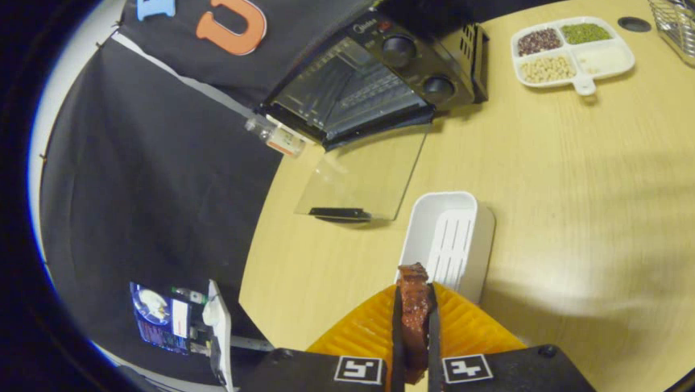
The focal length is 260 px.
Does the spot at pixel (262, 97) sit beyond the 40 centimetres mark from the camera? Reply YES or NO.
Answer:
YES
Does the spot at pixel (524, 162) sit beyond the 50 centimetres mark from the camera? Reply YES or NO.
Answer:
NO
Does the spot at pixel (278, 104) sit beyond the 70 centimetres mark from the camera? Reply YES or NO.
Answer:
NO
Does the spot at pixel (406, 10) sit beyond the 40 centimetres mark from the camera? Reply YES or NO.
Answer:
NO
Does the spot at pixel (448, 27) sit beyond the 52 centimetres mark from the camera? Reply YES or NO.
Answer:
NO
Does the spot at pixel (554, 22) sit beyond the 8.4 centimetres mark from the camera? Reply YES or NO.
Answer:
YES
